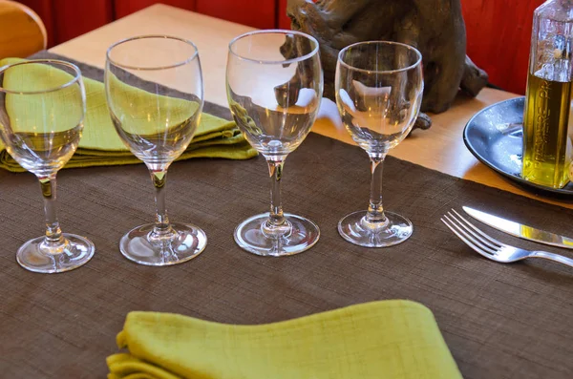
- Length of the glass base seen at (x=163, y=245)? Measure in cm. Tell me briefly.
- 6.1 centimetres end to end.
